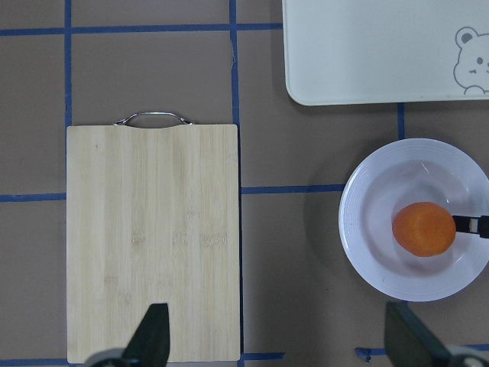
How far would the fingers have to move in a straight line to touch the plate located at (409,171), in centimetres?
41.4 cm
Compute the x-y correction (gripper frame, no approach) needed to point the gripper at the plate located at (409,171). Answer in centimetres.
21.7 cm to the right / 3.7 cm up
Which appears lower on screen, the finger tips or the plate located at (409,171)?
the finger tips
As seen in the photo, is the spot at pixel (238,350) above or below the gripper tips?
below
